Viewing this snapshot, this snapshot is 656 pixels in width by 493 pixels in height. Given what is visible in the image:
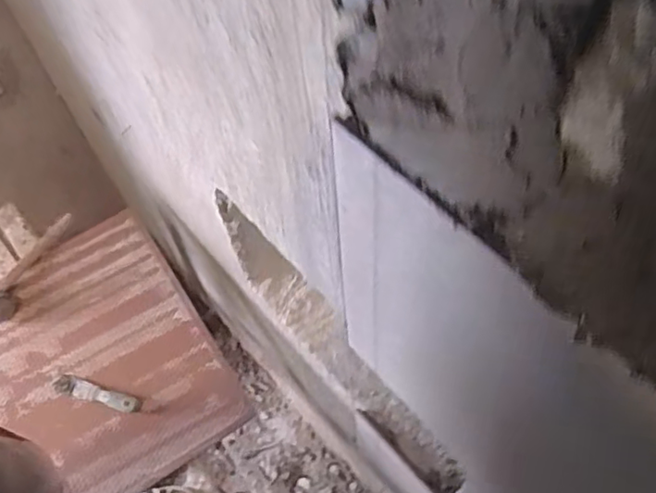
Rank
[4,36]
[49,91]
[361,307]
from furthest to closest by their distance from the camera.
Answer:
[49,91], [4,36], [361,307]

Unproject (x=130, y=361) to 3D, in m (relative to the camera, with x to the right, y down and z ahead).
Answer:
(-0.423, 0.247, 1.312)

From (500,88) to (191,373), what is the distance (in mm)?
1082

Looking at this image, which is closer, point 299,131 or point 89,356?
point 299,131

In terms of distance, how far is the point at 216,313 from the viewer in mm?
2187

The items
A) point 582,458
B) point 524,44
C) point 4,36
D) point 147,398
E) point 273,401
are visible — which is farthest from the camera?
point 273,401

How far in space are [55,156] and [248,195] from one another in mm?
1257

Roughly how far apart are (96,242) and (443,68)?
1.31m

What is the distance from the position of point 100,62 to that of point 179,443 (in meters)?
0.73

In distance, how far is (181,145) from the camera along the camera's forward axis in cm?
100.1

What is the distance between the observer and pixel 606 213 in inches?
12.03

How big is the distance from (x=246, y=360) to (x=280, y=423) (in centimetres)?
25.8

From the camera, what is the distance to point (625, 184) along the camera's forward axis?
28.6 cm

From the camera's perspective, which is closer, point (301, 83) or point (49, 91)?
point (301, 83)

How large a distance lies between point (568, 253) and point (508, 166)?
2.32 inches

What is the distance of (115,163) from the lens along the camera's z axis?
1.85m

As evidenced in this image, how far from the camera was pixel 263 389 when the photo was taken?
87.39 inches

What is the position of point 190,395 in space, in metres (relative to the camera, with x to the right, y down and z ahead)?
(-0.283, 0.304, 1.253)

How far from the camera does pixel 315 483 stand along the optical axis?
82.42 inches

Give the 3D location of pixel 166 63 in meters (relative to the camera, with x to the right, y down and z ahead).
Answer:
(-0.208, -0.235, 0.784)

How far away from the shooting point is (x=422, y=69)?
353 mm

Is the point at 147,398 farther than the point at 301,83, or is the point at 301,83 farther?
the point at 147,398

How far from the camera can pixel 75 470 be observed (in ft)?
3.90
